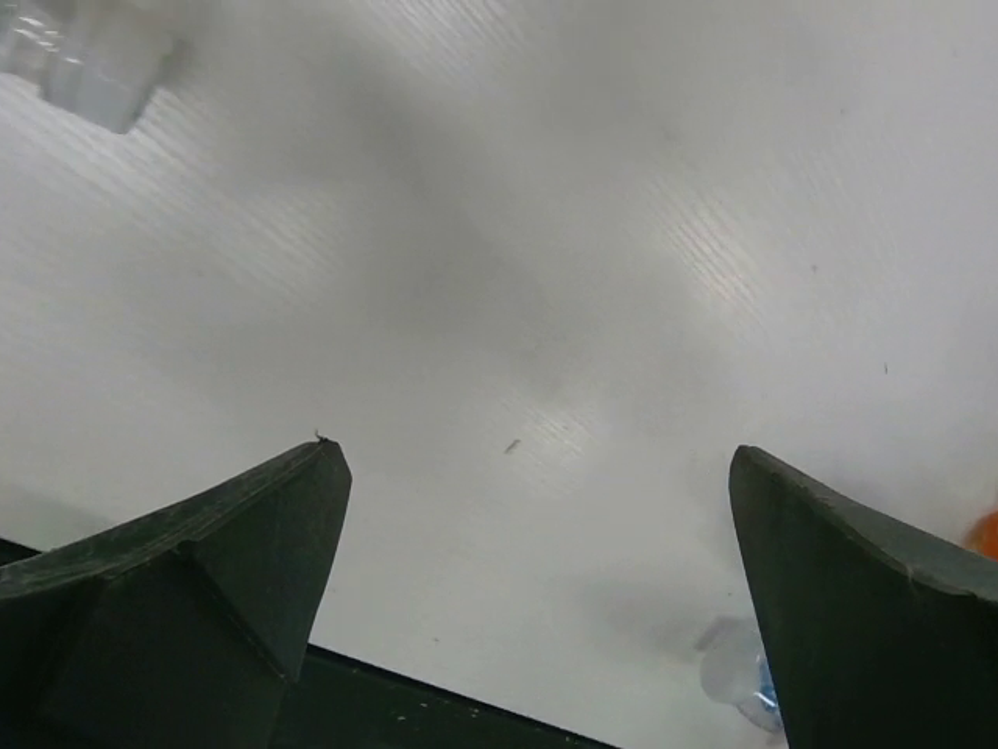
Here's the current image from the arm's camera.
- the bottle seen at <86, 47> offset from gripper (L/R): Left: 12.0 cm
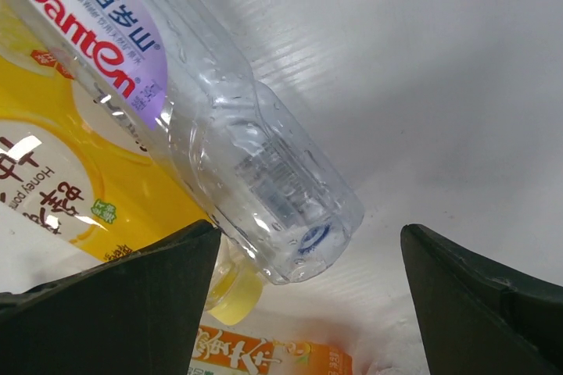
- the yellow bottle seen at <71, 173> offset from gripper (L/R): Left: 9.0 cm
